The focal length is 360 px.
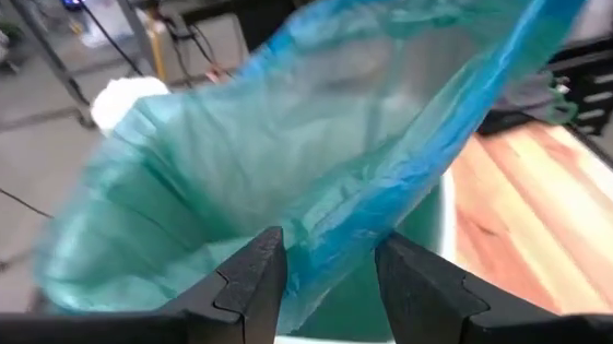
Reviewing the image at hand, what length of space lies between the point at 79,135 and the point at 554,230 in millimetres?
2693

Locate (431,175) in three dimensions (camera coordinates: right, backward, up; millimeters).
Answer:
(33, -95, -1)

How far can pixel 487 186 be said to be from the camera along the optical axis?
0.541 meters

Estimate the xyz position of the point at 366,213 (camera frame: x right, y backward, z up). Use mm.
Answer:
(16, -97, -11)

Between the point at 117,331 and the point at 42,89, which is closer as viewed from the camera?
the point at 117,331

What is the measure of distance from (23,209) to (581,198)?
8.073 ft

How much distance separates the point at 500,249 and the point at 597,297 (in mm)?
108

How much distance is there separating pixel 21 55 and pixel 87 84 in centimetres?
135.9

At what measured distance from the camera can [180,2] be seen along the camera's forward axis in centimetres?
86.1

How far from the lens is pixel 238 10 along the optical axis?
90.6cm

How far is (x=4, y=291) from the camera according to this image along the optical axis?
5.156 feet

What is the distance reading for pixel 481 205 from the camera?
517 millimetres

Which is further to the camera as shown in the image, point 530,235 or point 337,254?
point 530,235

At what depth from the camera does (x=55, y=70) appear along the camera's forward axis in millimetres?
2210

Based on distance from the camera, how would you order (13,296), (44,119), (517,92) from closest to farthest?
(517,92), (13,296), (44,119)

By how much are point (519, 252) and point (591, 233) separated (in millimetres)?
98

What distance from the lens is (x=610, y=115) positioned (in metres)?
0.765

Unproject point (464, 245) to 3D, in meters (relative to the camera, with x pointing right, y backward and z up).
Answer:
(0.215, -0.478, -0.100)

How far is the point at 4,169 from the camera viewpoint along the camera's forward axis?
7.390 feet

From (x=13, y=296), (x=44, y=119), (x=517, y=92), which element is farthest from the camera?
(x=44, y=119)

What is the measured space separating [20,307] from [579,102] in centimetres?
209.9

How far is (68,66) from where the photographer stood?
232.9 centimetres
